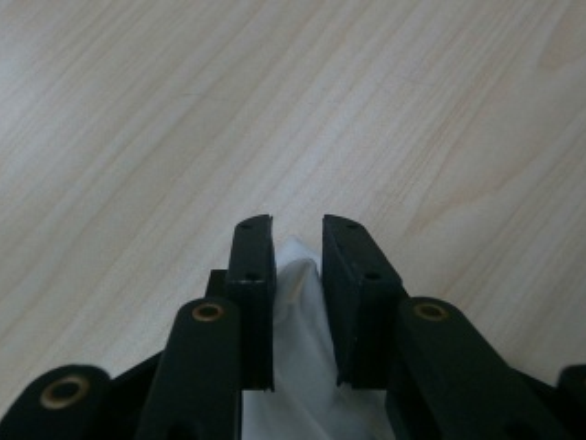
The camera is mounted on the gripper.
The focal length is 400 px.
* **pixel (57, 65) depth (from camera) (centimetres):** 17.8
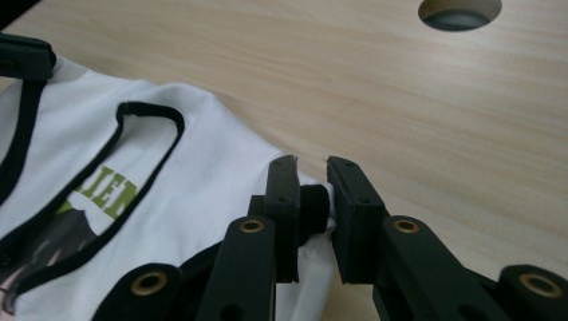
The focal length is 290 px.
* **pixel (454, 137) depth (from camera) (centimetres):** 15.5
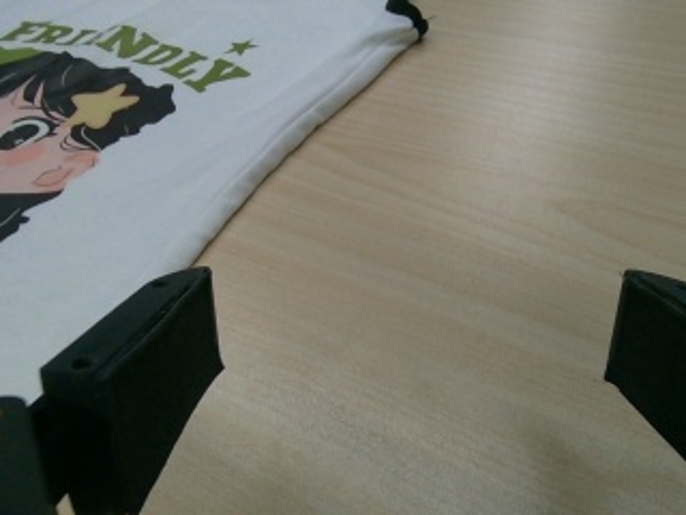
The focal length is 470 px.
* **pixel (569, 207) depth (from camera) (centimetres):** 16.5
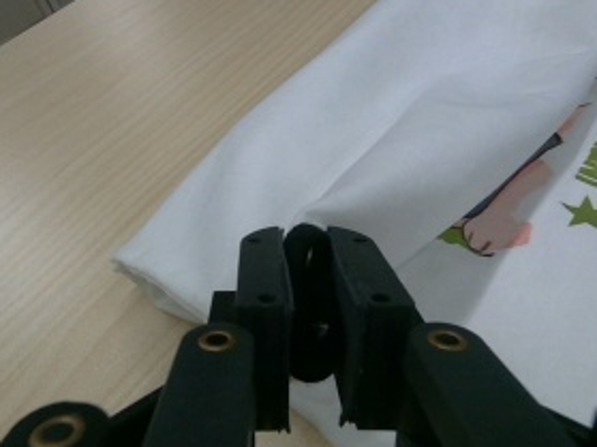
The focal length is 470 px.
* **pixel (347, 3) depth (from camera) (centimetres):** 33.4
